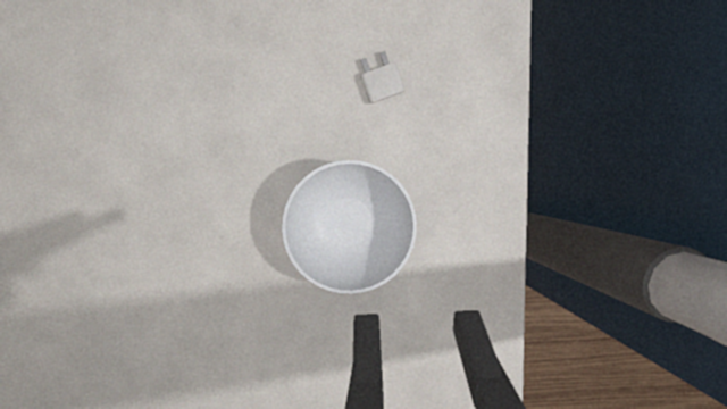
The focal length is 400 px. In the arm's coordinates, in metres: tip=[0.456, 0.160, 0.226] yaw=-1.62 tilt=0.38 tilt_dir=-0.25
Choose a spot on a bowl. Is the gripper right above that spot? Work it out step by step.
Bowl: pixel (349, 226)
Going straight down, the gripper lands at: (361, 218)
Gap right in the picture ~ -0.015 m
Gap up in the picture ~ -0.008 m
Picture right, in the arm's axes = (cos(yaw), sin(yaw)) = (cos(-1.62), sin(-1.62)) = (-0.049, -0.999)
Picture up, in the arm's axes = (-sin(yaw), cos(yaw)) = (0.999, -0.049)
Move = gap right * picture right + gap up * picture up = -0.015 * (-0.049, -0.999) + (-0.008) * (0.999, -0.049) = (-0.007, 0.015) m
Goal = tip + move = (0.456, 0.160) + (-0.007, 0.015) = (0.449, 0.175) m
Length of the move = sqrt((-0.007)**2 + 0.015**2) = 0.017 m
Lined up (within 0.02 m)? 0.017 < 0.02, so yes
